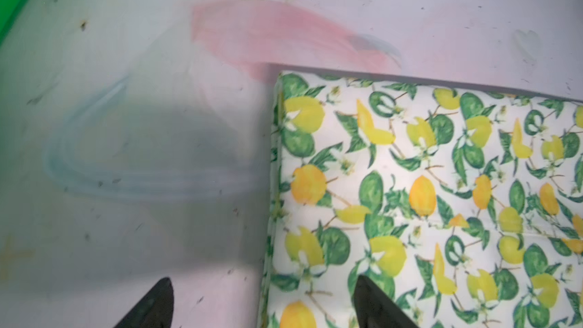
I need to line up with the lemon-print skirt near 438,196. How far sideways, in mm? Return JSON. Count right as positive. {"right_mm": 121}
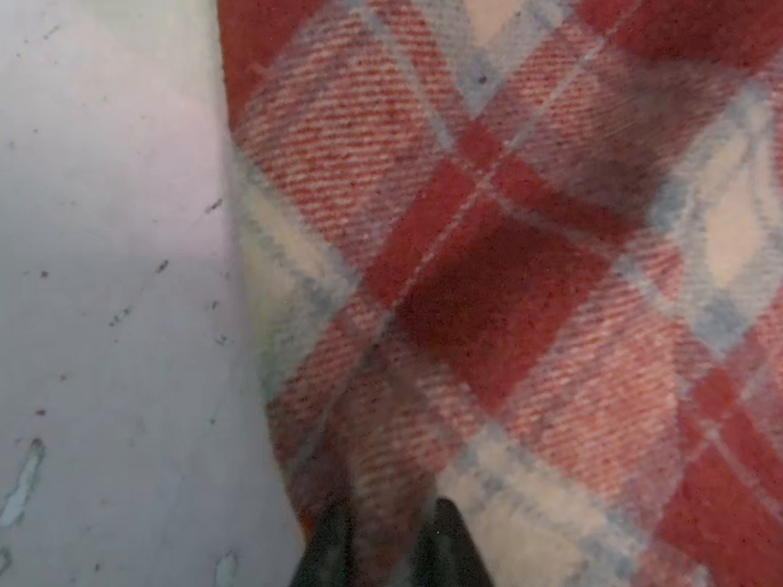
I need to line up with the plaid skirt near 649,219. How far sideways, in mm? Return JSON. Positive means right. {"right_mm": 56}
